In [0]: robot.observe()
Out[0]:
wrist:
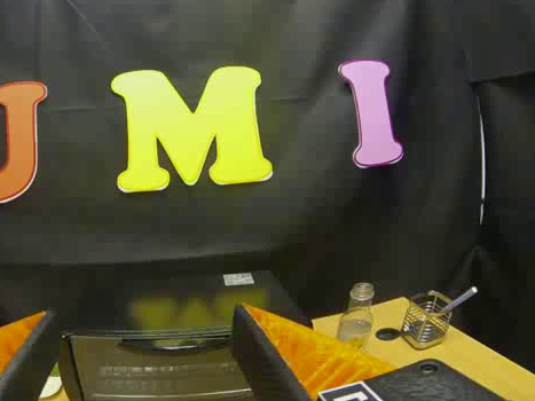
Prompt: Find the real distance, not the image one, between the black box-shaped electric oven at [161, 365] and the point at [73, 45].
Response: Straight line: 71.8 centimeters.

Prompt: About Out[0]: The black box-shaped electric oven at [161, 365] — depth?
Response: Around 41.8 centimeters.

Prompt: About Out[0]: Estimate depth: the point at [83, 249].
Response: That's 68.2 centimeters.

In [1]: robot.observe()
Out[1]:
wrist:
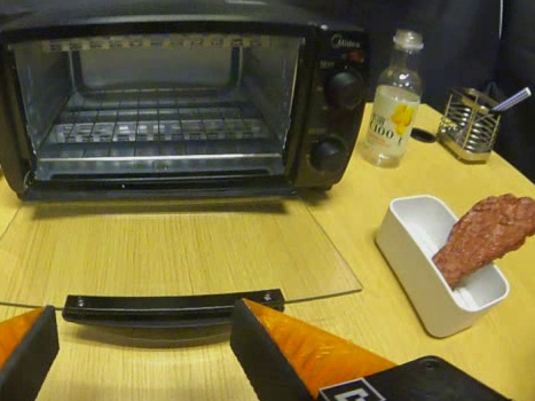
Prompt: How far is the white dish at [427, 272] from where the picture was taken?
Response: 25.6 centimeters.

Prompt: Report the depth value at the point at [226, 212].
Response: Maybe 34.7 centimeters.

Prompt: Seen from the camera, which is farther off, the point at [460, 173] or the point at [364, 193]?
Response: The point at [460, 173] is further away.

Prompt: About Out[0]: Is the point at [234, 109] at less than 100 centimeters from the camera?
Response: Yes.

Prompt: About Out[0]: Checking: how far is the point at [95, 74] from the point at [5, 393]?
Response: About 74.9 centimeters, straight-line.

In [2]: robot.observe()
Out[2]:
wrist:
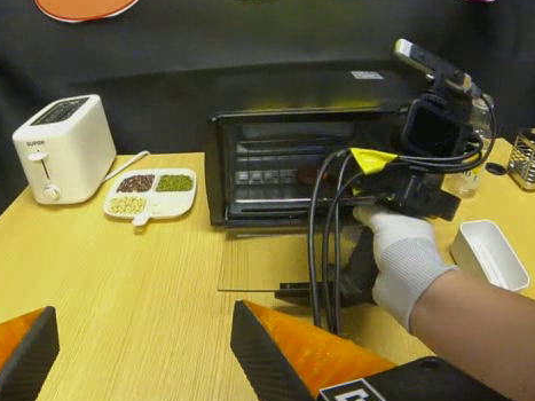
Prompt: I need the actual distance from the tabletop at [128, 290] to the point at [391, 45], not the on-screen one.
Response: Roughly 76.1 centimeters.

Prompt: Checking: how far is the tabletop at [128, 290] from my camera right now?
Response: 41.1 centimeters or so.

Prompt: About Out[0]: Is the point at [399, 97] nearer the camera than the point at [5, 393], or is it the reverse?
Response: It looks like the point at [5, 393] is nearer.

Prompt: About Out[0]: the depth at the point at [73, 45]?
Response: 63.2 centimeters from the camera.

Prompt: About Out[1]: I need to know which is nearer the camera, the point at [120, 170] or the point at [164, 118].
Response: The closer one is the point at [120, 170].

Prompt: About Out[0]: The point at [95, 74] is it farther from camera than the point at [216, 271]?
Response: No.

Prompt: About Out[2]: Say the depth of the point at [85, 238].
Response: 48.8 centimeters, roughly.

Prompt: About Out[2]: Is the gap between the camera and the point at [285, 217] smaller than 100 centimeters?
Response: Yes.

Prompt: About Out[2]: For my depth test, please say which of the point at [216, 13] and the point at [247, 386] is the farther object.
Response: The point at [216, 13] is further.

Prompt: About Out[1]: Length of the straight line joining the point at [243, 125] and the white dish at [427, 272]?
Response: approx 25.5 centimeters

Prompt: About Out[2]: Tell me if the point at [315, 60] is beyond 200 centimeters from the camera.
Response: No.

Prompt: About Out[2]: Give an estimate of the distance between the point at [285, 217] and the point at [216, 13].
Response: 48.7 centimeters or so.

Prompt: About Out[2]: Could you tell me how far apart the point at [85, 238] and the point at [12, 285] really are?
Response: Best guess: 14.1 centimeters.

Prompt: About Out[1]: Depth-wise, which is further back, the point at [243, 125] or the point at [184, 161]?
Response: I think the point at [243, 125].

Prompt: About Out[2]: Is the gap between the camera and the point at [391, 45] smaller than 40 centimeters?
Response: No.

